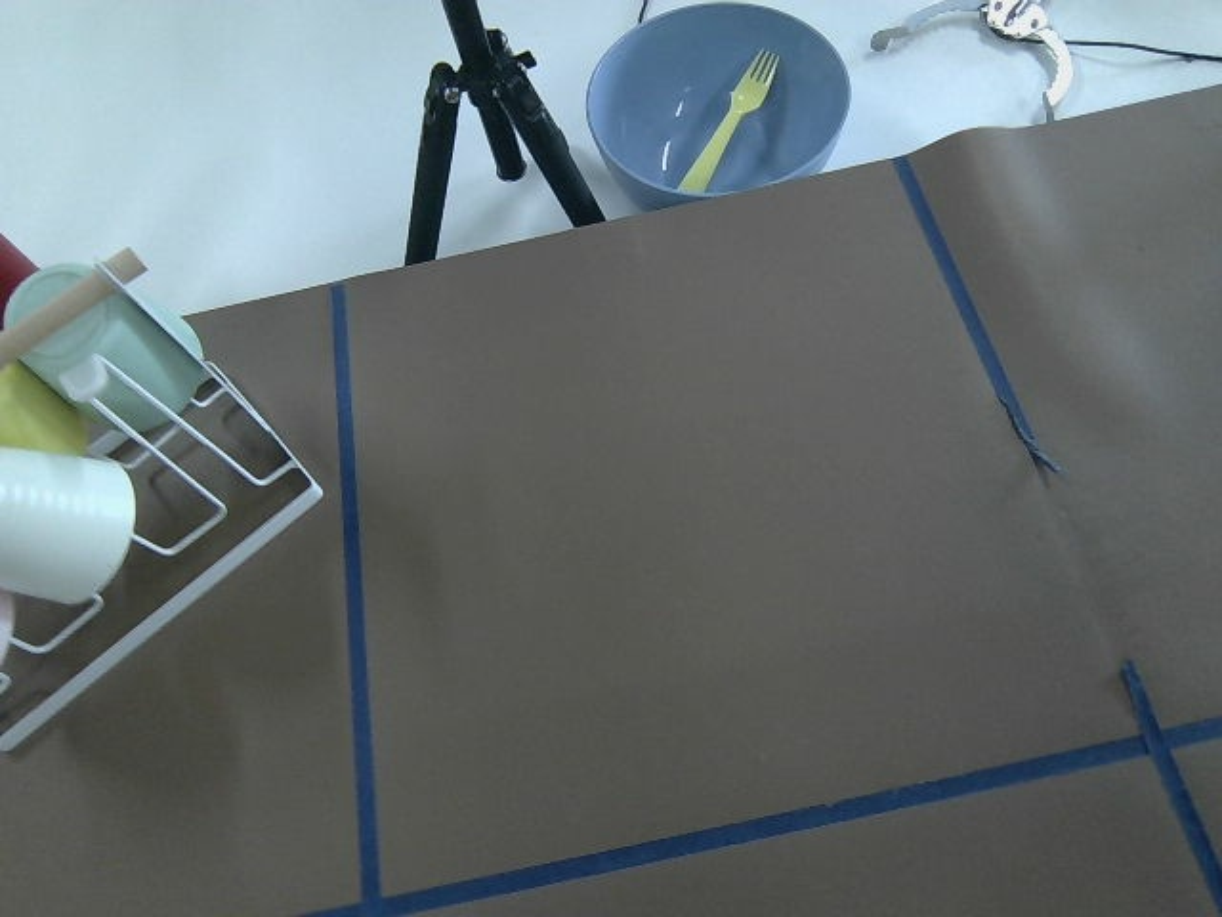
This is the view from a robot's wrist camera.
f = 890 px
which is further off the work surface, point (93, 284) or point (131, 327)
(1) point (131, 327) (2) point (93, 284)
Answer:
(2) point (93, 284)
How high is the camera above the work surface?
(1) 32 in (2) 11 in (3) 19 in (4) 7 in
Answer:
(3) 19 in
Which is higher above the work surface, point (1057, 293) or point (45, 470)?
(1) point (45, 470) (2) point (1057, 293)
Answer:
(1) point (45, 470)
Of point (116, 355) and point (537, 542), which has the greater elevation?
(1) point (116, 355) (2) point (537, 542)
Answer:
(1) point (116, 355)
